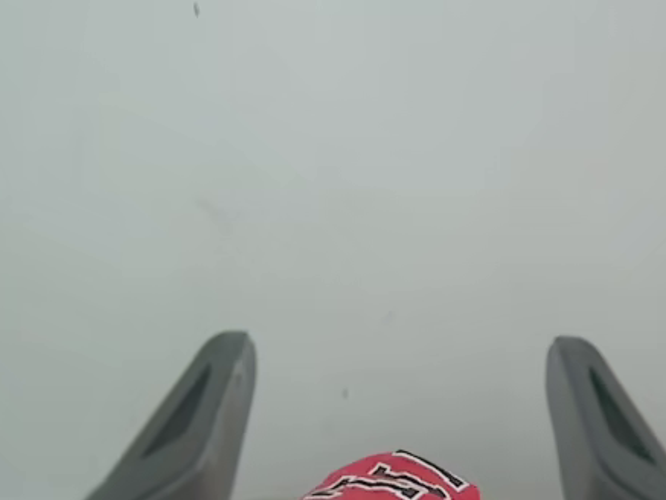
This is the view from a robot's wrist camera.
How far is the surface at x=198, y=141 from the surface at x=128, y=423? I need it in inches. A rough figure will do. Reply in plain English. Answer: Straight-line distance, the surface at x=198, y=141 to the surface at x=128, y=423: 12 inches.
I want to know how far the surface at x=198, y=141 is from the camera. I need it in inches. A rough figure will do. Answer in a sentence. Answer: The depth of the surface at x=198, y=141 is 23 inches.
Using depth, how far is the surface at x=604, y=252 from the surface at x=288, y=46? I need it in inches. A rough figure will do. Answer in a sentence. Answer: The actual distance between the surface at x=604, y=252 and the surface at x=288, y=46 is close to 13 inches.
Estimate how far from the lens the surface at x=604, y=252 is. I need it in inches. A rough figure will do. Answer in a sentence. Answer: From the viewpoint of this photo, the surface at x=604, y=252 is 25 inches away.
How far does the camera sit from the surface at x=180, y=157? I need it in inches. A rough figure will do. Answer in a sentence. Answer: From the viewpoint of this photo, the surface at x=180, y=157 is 24 inches away.
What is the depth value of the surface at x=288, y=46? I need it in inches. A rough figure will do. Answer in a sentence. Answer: The estimated depth of the surface at x=288, y=46 from the camera is 22 inches.
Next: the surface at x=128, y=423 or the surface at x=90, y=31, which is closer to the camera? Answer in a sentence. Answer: Between the surface at x=128, y=423 and the surface at x=90, y=31, the lens is nearest to the surface at x=90, y=31.
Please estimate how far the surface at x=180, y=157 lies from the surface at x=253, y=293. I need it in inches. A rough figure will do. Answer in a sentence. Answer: Taking depth into account, the surface at x=180, y=157 and the surface at x=253, y=293 are 5 inches apart.
